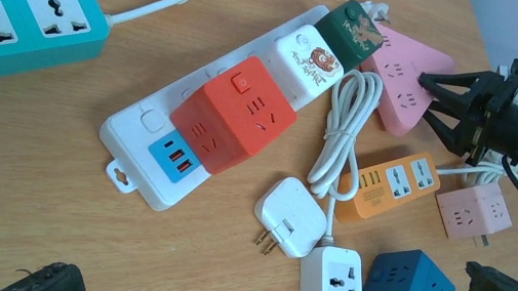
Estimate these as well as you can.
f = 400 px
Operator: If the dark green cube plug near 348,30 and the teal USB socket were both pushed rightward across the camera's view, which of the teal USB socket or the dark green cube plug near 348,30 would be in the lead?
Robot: the dark green cube plug
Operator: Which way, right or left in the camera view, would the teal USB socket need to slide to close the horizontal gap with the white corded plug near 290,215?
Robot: right
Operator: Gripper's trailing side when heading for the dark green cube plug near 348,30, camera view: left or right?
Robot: left
